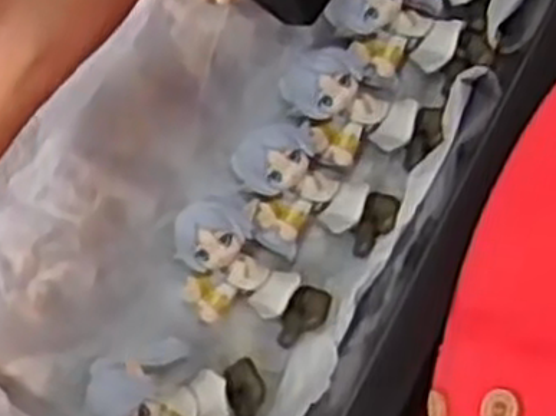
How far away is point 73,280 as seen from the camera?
0.383 metres

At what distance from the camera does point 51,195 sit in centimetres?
38.6

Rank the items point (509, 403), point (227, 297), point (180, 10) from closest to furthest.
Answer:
point (509, 403)
point (227, 297)
point (180, 10)

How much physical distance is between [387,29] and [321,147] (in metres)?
0.052

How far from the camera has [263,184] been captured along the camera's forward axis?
0.377 m

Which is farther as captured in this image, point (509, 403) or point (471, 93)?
point (471, 93)

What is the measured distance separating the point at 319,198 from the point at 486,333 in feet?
0.325

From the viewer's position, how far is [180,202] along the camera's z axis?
0.394 meters

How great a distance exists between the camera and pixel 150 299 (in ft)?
1.259

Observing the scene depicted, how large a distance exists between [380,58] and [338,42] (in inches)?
0.90

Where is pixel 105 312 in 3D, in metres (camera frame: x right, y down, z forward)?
(-0.065, 0.040, 0.383)

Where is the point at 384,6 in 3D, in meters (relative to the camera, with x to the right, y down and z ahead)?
(0.040, -0.076, 0.388)

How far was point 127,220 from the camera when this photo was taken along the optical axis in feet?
1.279

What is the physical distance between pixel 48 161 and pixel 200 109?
0.209 ft

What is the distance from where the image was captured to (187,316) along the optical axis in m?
0.380

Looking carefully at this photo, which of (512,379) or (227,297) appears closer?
(512,379)

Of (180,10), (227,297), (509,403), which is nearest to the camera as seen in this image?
(509,403)

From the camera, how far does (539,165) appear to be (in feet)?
0.947

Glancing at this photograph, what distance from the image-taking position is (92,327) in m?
0.382

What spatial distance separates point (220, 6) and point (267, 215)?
0.089 metres

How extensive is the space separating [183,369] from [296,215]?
7.0cm

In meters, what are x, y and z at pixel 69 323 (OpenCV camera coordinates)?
(-0.079, 0.044, 0.381)
